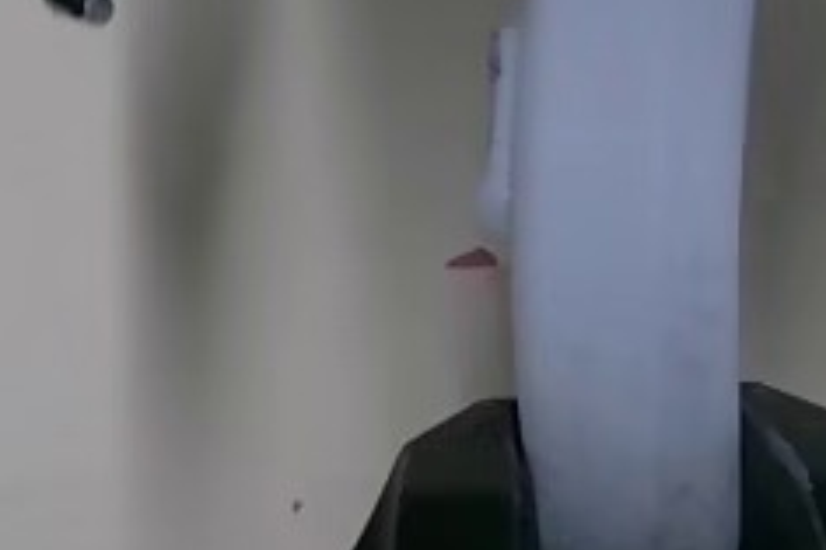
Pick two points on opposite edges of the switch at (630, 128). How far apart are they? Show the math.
Physical size ≈ 1.3 cm
Opposite edges: (514, 121), (744, 135)
Size in pixels = √((744 − 514)² + (135 − 121)²) = 230 px
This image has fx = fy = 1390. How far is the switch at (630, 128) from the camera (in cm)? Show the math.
Depth = focal length × physical size ÷ size in pixels = 1390 × 1.3 ÷ 230 = 7.9 cm
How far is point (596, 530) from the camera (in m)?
0.08
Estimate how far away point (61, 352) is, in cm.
14.6
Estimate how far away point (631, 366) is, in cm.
8.2
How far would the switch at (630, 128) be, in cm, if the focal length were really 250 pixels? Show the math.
Depth = focal length × physical size ÷ size in pixels = 250 × 1.3 ÷ 230 = 1.4 cm
